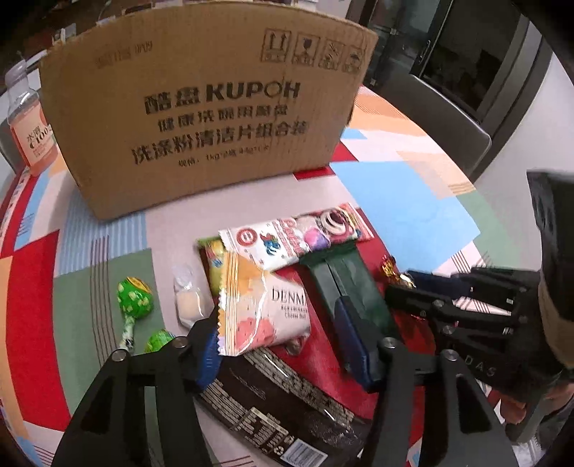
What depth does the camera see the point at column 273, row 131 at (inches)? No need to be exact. about 6 in
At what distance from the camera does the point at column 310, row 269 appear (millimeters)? about 151 mm
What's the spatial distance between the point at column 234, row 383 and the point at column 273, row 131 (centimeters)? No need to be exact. about 17 cm
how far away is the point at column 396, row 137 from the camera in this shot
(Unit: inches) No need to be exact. about 13 in
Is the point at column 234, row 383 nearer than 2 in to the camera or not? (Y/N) N
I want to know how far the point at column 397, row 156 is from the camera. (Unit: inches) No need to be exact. about 11 in
